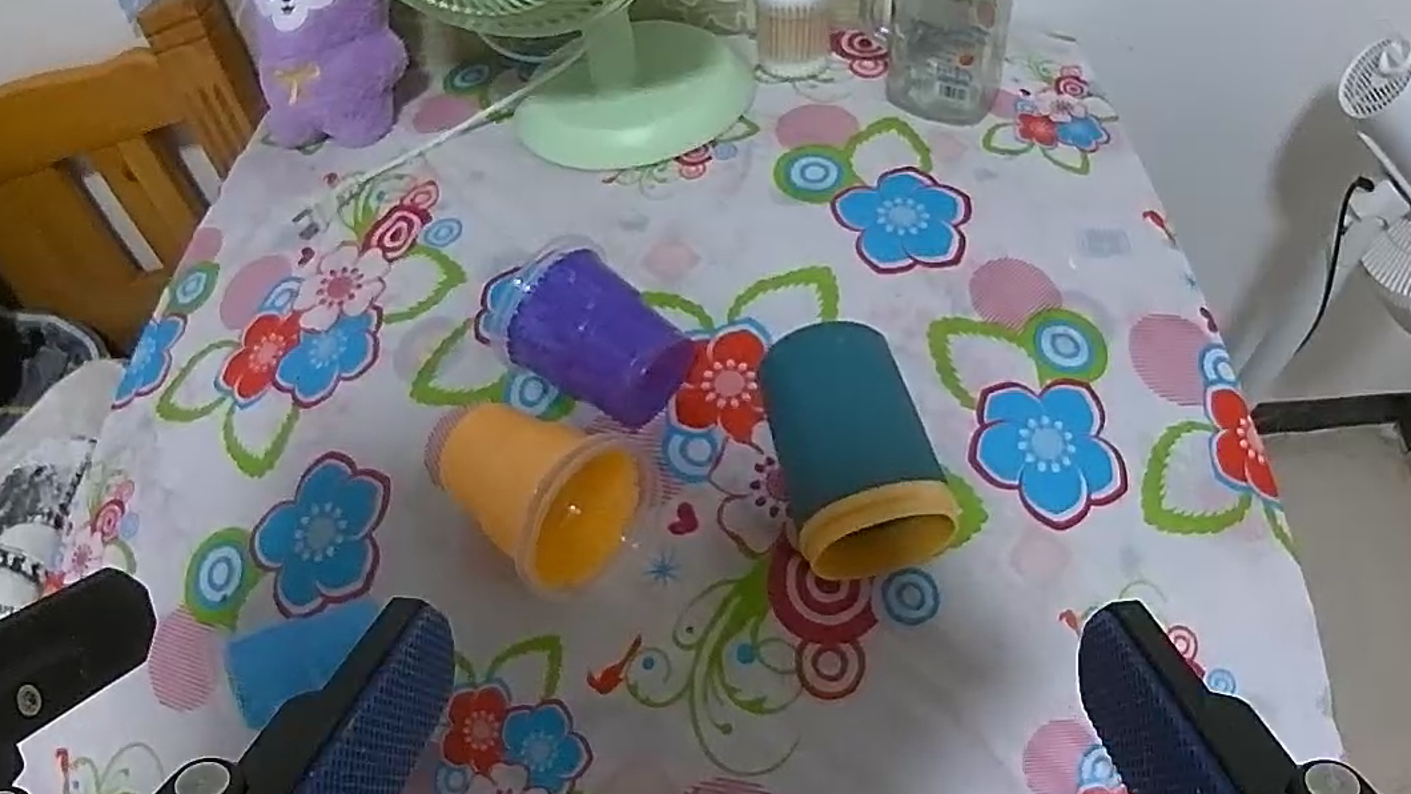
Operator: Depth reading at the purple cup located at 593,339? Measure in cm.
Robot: The camera is 37.4 centimetres from the purple cup located at 593,339.
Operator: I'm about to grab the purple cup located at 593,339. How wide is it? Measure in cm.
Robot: Close to 6.1 centimetres.
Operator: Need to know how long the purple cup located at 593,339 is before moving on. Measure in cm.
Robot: I'd guess 8.9 centimetres.
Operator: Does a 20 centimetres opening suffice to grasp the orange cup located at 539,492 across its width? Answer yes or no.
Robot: Yes.
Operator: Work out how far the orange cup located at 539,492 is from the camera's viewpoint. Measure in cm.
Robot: Maybe 30.6 centimetres.
